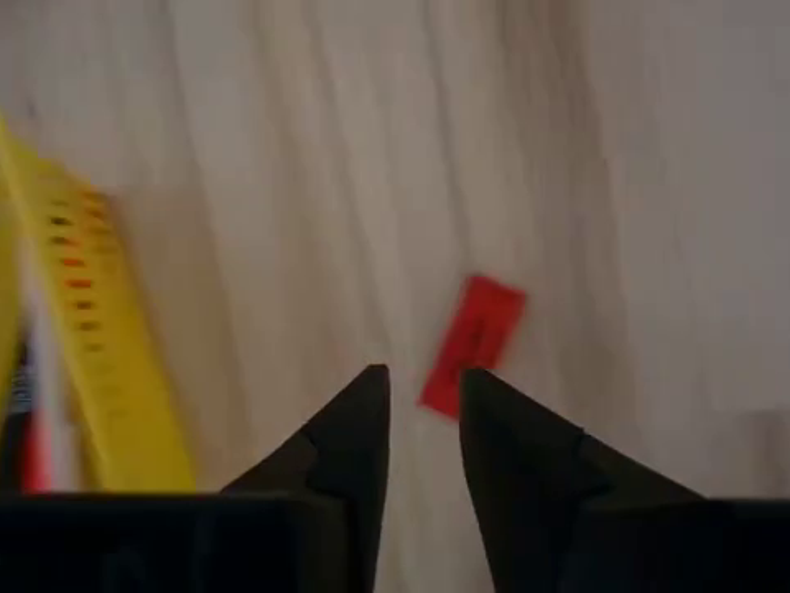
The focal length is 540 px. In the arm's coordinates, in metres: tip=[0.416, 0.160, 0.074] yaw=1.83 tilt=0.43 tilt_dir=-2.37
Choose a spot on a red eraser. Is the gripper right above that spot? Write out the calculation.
Red eraser: pixel (487, 315)
Spot straight below the gripper: (464, 359)
Gap right in the image ~ 0.008 m
Gap up in the image ~ 0.015 m
Image right, in the arm's axes = (cos(yaw), sin(yaw)) = (cos(1.83), sin(1.83)) = (-0.256, 0.967)
Image up, in the arm's axes = (-sin(yaw), cos(yaw)) = (-0.967, -0.256)
Move = gap right * image right + gap up * image up = 0.008 * (-0.256, 0.967) + 0.015 * (-0.967, -0.256) = (-0.017, 0.004) m
Goal = tip + move = (0.416, 0.160) + (-0.017, 0.004) = (0.399, 0.164) m
Length of the move = sqrt((-0.017)**2 + 0.004**2) = 0.017 m
Lined up (within 0.02 m)? 0.017 < 0.02, so yes
